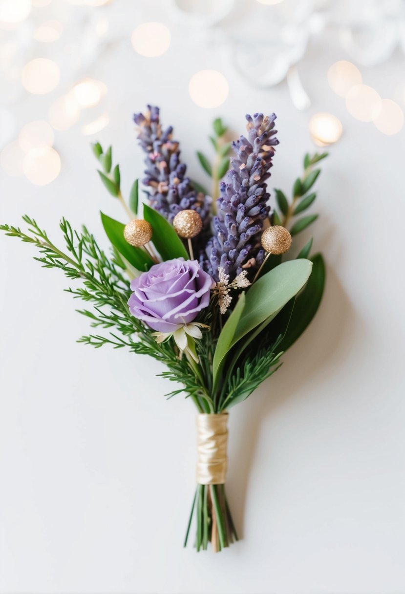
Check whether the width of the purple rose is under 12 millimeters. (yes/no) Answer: No.
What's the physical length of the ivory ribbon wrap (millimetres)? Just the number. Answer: 27
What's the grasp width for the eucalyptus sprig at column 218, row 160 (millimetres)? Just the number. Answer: 13
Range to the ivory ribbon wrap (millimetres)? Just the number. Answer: 271
